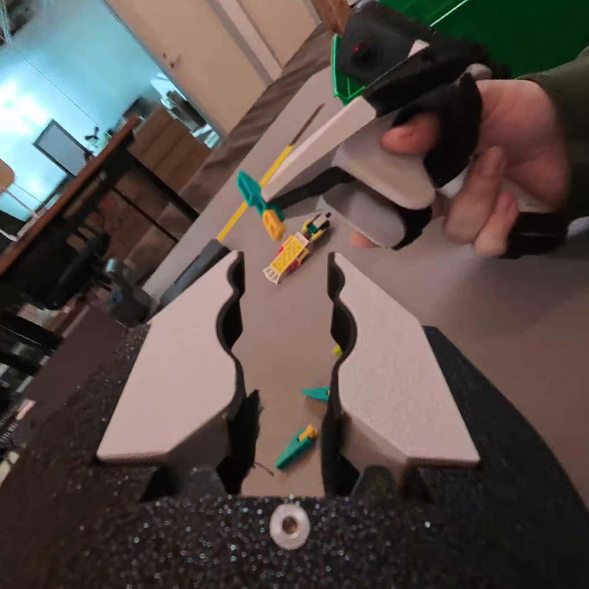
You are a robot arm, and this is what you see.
More than 500cm between the camera and point (96, 245)?
nope
distance from camera to point (195, 77)? In cm, please. Leave out the unit.
374.1
camera to point (110, 264) distance pls
In cm, please. Leave out the unit.
53.9
Work out how far point (429, 180) is from point (195, 77). In cm, please. Leave out the unit.
445.1
